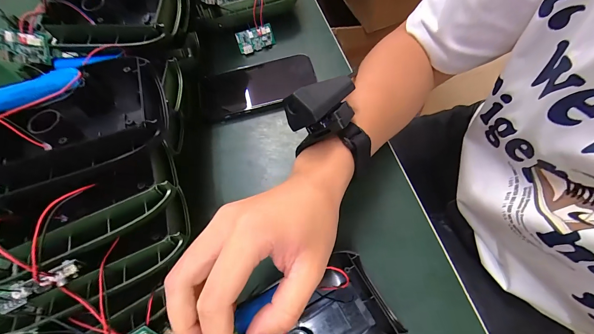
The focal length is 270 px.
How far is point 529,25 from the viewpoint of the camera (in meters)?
0.240

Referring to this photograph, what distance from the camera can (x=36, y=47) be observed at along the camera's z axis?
0.271 m

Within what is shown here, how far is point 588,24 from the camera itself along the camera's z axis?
0.652 feet

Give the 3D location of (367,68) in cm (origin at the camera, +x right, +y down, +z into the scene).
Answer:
(7.9, -11.0, 30.6)

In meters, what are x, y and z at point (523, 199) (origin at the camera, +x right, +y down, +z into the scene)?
(0.224, 0.033, 0.270)

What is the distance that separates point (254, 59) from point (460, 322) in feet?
1.358

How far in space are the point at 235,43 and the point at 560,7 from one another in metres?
0.366

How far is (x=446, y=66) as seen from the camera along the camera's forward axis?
312 millimetres

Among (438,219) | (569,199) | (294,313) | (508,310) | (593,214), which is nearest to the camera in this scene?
(294,313)

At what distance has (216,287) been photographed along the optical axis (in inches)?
5.83

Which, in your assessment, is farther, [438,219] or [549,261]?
[438,219]

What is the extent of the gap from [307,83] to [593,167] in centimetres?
34.3

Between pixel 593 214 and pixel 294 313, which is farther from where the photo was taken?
pixel 593 214

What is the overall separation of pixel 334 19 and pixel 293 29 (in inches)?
35.36

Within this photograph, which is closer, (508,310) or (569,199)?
(569,199)

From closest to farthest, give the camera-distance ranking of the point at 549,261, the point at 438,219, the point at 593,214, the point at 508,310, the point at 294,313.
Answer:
the point at 294,313
the point at 593,214
the point at 549,261
the point at 508,310
the point at 438,219

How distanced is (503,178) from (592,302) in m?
0.128

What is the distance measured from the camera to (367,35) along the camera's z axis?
2.285ft

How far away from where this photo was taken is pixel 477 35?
271 mm

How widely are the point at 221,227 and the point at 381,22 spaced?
2.257ft

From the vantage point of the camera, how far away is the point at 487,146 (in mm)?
332

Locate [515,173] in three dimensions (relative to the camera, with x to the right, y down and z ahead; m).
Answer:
(0.236, 0.007, 0.296)

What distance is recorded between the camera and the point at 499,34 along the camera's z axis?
26.3 centimetres
